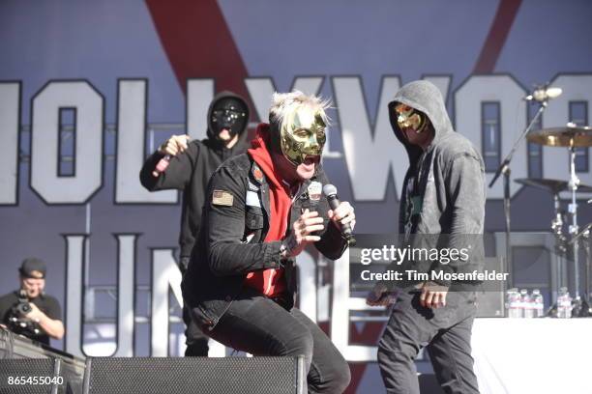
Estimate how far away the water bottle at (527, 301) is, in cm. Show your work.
Opposite edges: (526, 289), (527, 318)
True size ≈ 16.5 cm
Size in pixels = √((527 - 526)² + (318 - 289)²) = 29 px
Focal length ≈ 1760 px
Depth = focal length · true size / size in pixels = 1760 · 16.5 / 29 = 1001.4 cm
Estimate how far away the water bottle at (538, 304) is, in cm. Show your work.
Opposite edges: (536, 289), (539, 317)
True size ≈ 16.6 cm
Size in pixels = √((539 - 536)² + (317 - 289)²) = 28 px
Depth = focal length · true size / size in pixels = 1760 · 16.6 / 28 = 1043.4 cm
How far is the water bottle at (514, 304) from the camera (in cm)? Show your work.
Opposite edges: (513, 288), (514, 318)
True size ≈ 17.0 cm
Size in pixels = √((514 - 513)² + (318 - 288)²) = 30 px
Depth = focal length · true size / size in pixels = 1760 · 17.0 / 30 = 997.3 cm
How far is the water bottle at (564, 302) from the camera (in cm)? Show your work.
Opposite edges: (564, 286), (564, 318)
True size ≈ 18.3 cm
Size in pixels = 318 - 286 = 32 px
Depth = focal length · true size / size in pixels = 1760 · 18.3 / 32 = 1006.5 cm
